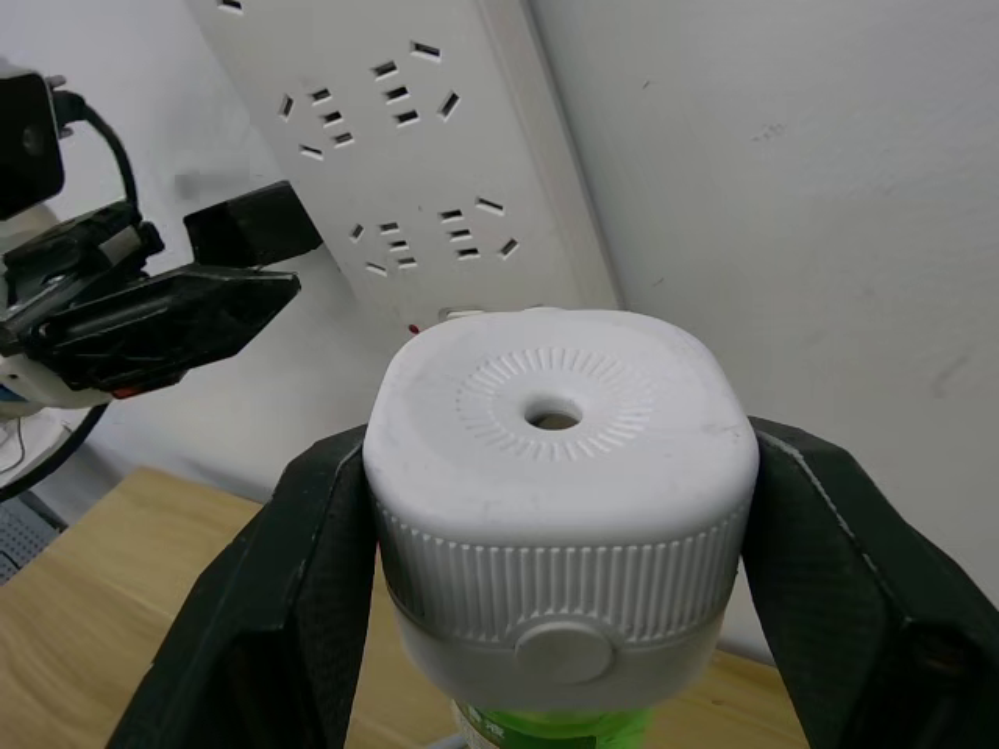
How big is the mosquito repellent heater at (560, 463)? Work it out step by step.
Actual span ≈ 6.6 cm
Edge pixels: (547, 309), (582, 713)
Span in the image = √((582 - 547)² + (713 - 309)²) = 406 px
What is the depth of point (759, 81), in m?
0.163
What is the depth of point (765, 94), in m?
0.164
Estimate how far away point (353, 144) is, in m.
0.166
